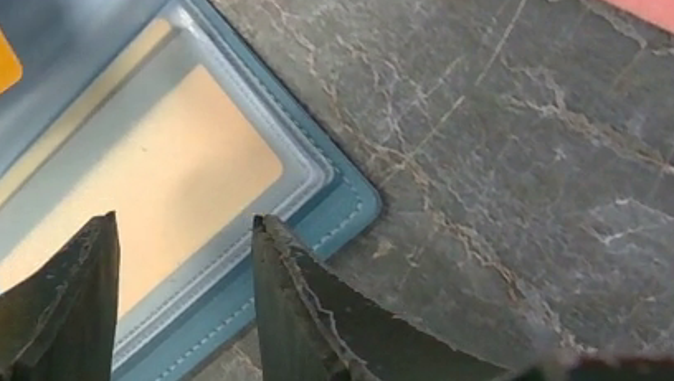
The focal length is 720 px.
range to point 316,239 (cm): 17.6
pixel of the teal card holder: 81,23
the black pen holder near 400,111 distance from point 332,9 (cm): Not in view
